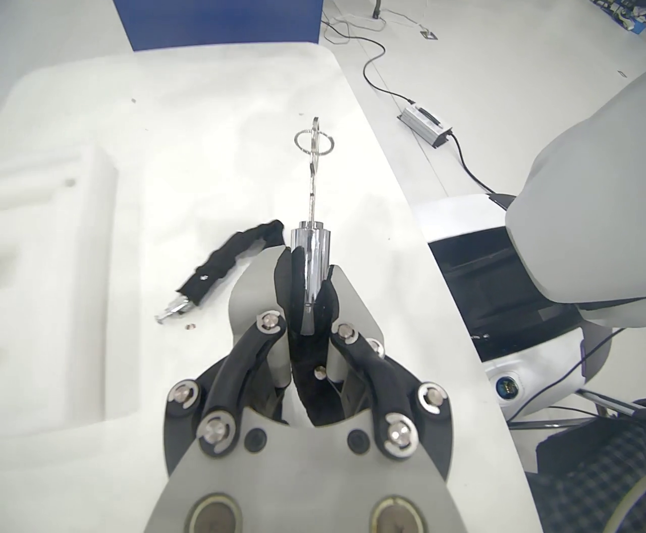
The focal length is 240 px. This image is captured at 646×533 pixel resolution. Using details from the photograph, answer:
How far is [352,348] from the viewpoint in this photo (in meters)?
0.084

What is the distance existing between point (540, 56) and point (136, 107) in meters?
3.436

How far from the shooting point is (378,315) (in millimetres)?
262

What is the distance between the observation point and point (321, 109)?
394 mm

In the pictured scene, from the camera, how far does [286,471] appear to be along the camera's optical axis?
2.09 inches

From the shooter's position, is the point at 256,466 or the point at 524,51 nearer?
the point at 256,466

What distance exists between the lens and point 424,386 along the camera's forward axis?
0.074 meters

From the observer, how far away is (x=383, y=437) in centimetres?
5.8

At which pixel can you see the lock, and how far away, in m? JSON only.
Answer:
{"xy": [311, 250], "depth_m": 0.116}

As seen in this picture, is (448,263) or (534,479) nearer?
(534,479)

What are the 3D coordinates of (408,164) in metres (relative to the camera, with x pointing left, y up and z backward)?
(-0.510, 0.547, -1.222)

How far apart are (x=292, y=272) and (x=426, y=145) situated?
151.1 cm

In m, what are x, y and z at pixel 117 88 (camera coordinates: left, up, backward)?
(0.319, 0.303, -0.371)

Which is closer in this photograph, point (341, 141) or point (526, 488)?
point (526, 488)

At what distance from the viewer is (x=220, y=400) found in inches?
2.60

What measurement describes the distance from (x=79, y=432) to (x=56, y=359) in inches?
2.76

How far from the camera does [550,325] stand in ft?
1.877

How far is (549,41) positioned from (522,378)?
3844 mm
